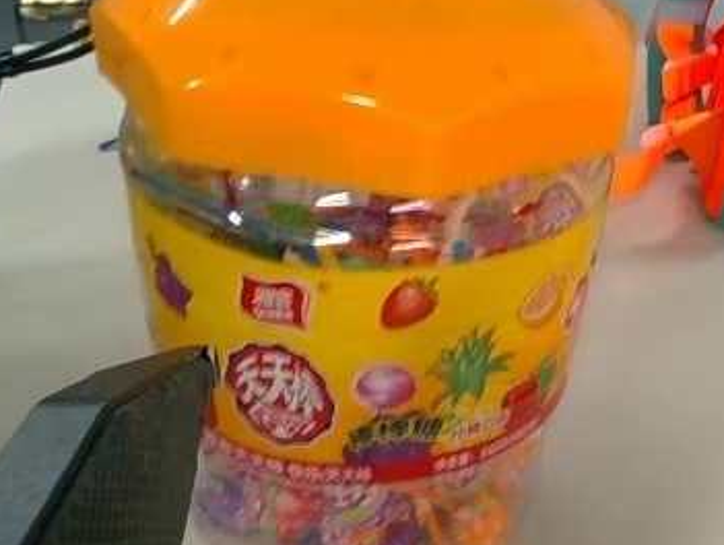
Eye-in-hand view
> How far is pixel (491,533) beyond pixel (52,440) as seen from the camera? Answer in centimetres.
About 18 cm
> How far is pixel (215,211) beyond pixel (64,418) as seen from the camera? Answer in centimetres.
About 10 cm
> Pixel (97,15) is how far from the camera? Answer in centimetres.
About 19 cm
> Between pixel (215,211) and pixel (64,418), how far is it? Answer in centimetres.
About 10 cm
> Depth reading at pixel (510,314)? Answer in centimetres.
About 19 cm
